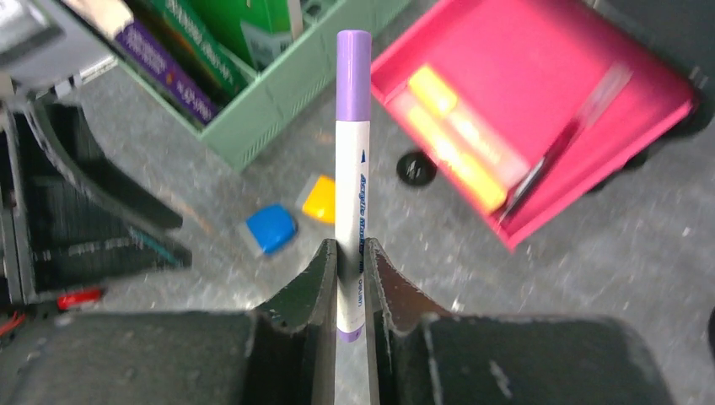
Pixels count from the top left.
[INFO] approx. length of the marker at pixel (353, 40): 12.5 centimetres
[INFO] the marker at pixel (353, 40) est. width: 1.2 centimetres
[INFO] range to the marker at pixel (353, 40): 12.5 centimetres
